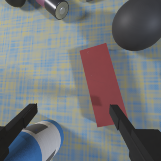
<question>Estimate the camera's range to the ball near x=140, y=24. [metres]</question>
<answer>~0.126 metres</answer>
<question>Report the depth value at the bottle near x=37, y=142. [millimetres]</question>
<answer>~119 millimetres</answer>
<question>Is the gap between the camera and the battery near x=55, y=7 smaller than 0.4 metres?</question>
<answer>Yes</answer>
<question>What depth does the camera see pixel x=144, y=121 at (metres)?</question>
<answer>~0.166 metres</answer>
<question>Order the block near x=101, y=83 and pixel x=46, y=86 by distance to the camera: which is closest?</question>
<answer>The block near x=101, y=83</answer>
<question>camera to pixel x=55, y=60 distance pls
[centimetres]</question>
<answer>~20.7 centimetres</answer>
